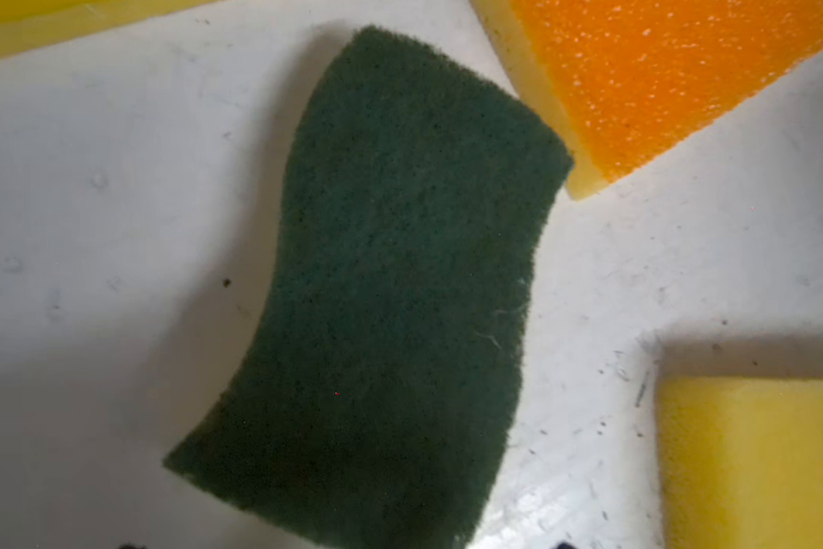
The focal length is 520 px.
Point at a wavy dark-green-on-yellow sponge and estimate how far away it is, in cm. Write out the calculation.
Location: (390, 307)
Endpoints: (303, 538), (485, 79)
Apparent size = sqrt((485 - 303)^2 + (538 - 79)^2) = 494 px
Physical size ≈ 11.3 cm
Depth = focal length * physical size / apparent size = 520 * 11.3 / 494 = 11.9 cm
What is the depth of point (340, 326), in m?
0.118
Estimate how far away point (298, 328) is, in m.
0.115
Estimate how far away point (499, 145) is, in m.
0.135
